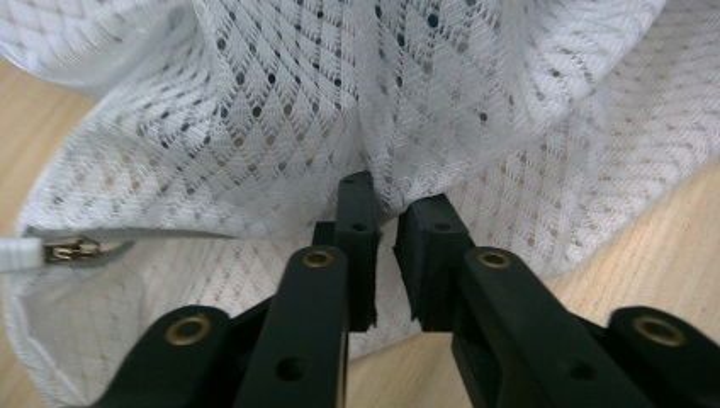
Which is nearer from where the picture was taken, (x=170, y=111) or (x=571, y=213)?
(x=170, y=111)

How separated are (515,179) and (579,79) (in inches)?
1.19

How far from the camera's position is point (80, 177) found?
0.294ft

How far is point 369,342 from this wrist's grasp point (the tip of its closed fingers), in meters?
0.042

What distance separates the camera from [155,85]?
0.303ft

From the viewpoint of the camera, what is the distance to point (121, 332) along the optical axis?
4.08 inches

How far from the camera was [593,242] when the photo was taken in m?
0.116

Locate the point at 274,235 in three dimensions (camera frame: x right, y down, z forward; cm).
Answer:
(-2.5, 0.9, 10.6)

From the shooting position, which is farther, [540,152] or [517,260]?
[540,152]

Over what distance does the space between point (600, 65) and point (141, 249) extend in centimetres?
13.8

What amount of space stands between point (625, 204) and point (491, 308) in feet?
0.292

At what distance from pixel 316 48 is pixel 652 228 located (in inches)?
4.67

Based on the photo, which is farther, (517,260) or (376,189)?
(376,189)

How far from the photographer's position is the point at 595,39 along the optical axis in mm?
90

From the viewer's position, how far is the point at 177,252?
12.3 centimetres

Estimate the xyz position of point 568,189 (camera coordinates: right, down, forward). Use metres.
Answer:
(0.066, -0.005, 0.116)

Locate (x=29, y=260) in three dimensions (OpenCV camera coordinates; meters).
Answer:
(-0.079, 0.013, 0.087)

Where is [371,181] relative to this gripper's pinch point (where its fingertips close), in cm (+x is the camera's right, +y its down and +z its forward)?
(-0.7, -0.8, -1.4)

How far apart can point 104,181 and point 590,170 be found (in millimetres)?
136

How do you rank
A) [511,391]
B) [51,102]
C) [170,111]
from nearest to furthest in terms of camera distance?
[511,391]
[170,111]
[51,102]

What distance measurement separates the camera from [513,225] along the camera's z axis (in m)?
0.104

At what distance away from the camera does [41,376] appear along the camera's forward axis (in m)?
0.095

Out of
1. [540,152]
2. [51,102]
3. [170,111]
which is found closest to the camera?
[170,111]

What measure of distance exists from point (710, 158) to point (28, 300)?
0.202m

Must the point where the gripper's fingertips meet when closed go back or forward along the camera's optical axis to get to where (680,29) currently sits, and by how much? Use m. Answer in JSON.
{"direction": "forward", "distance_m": 0.020}

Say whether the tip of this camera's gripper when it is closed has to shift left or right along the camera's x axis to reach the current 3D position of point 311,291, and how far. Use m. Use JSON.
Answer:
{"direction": "left", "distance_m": 0.018}

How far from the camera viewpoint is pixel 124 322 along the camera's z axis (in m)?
0.105
